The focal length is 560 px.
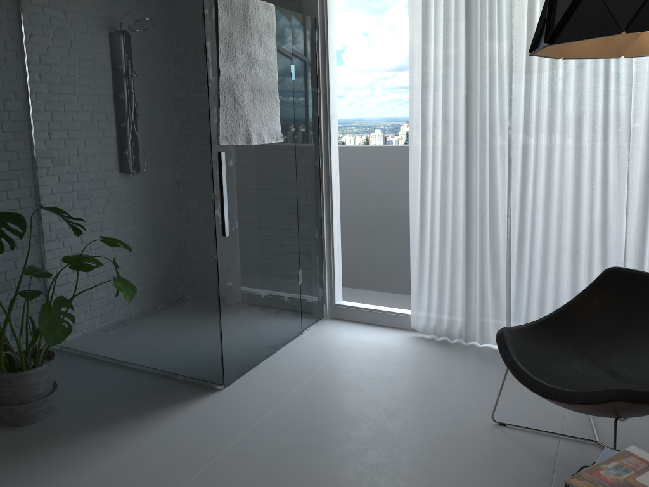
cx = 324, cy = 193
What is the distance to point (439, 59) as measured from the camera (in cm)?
341

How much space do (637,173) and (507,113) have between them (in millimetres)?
752

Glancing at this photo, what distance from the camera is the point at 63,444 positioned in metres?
2.53

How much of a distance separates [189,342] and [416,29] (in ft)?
7.42

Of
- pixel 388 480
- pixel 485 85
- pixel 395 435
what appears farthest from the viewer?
pixel 485 85

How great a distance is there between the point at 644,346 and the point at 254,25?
2.49 meters

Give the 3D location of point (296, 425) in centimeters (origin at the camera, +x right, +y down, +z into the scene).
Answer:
(-13, 109, 264)

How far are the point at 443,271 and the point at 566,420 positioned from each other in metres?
1.14

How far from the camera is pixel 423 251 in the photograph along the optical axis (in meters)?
3.56

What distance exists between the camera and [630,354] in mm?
2452

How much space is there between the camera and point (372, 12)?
366cm

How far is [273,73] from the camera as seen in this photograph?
332cm

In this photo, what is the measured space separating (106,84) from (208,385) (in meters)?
1.75

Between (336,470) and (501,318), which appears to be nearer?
(336,470)

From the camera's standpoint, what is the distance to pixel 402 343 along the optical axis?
11.7 ft

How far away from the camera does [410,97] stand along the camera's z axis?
137 inches

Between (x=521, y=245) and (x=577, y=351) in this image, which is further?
(x=521, y=245)

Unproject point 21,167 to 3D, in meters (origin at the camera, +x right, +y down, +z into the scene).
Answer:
(-1.85, -0.16, 3.43)

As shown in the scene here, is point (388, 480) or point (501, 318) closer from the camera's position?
point (388, 480)

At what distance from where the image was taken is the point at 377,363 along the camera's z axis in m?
3.28

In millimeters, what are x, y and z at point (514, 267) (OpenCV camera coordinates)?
(1137, 444, 3343)

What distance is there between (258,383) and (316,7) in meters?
2.41

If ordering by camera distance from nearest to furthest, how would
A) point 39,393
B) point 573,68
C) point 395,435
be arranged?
point 395,435, point 39,393, point 573,68
